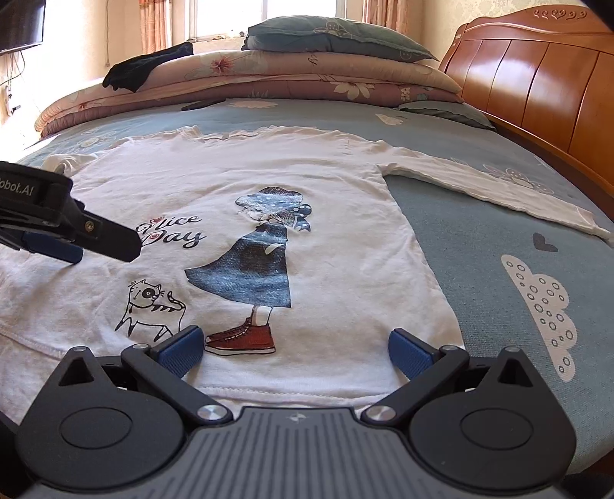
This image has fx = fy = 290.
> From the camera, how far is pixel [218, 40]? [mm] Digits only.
1897
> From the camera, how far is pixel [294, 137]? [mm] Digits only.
447
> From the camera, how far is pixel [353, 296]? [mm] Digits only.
174
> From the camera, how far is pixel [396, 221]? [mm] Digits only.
239
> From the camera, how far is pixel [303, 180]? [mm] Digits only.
301
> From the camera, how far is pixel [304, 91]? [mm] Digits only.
886
